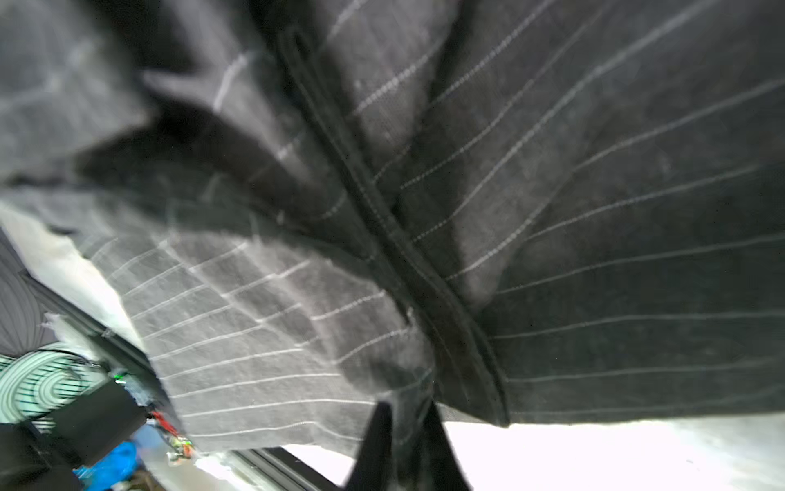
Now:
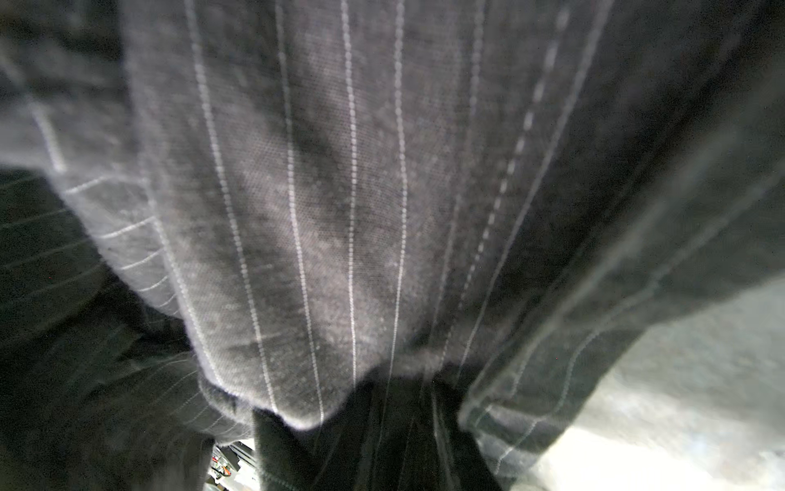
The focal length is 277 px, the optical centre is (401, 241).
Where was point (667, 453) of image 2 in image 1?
out of view
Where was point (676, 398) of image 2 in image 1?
out of view
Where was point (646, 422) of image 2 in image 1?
out of view
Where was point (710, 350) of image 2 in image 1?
out of view
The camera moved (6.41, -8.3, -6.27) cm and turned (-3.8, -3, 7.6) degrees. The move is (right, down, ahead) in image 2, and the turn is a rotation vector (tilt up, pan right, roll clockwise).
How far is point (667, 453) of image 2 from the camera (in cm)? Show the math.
In image 1: out of view, so can't triangulate
Depth ≈ 7.8 cm
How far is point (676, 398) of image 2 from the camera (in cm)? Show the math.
In image 1: out of view, so can't triangulate
Depth ≈ 7.3 cm
